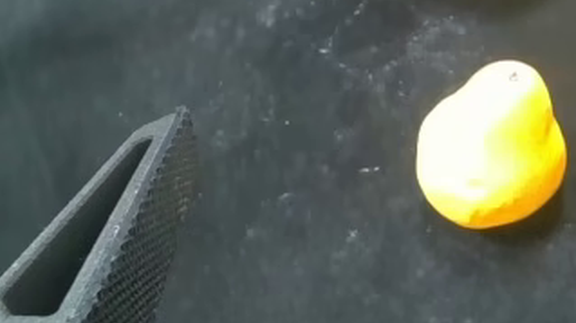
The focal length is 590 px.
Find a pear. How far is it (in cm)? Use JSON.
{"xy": [492, 156], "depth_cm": 26.2}
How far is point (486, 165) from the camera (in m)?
0.264
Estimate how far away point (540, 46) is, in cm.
35.6
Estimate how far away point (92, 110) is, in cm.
41.6
